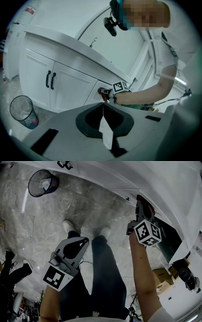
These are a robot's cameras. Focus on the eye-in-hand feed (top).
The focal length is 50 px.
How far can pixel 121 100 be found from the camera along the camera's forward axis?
0.812 ft

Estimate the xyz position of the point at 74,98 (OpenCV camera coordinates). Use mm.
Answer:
(-212, 145, 329)

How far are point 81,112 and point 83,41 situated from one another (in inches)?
38.30

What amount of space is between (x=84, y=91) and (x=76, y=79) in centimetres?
11.9

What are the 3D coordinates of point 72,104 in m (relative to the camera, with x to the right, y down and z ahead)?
(-0.250, 0.210, 0.341)

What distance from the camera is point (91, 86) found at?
346 mm

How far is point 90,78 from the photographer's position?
318 millimetres

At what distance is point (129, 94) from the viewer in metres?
0.234

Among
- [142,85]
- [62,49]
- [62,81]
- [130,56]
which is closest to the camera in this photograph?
[62,49]

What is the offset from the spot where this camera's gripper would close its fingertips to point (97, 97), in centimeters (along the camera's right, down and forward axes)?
(-4.0, 10.8, 30.9)

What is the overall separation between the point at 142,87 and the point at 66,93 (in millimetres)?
3018

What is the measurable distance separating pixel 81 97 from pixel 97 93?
14.5 centimetres

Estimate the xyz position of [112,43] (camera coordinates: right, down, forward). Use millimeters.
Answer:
(239, -763, 851)

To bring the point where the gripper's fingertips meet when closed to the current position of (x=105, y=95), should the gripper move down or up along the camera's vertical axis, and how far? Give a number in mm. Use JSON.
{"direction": "down", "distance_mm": 64}

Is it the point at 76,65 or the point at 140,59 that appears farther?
the point at 140,59

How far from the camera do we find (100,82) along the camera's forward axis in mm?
365

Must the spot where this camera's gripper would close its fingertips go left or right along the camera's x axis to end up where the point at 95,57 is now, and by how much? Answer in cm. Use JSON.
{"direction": "left", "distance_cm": 4.0}

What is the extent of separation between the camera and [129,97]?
0.228 m

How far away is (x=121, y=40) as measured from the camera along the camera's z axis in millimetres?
875

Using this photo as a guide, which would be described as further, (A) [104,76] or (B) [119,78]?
(B) [119,78]

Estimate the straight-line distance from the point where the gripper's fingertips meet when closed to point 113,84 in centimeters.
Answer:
19.1

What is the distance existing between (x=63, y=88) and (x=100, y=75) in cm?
27.6

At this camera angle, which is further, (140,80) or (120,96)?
(140,80)

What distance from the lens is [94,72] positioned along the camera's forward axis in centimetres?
31.1

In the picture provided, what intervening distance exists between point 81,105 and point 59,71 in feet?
1.092

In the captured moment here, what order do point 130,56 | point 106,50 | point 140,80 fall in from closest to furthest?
1. point 106,50
2. point 130,56
3. point 140,80

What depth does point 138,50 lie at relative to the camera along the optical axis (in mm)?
1190
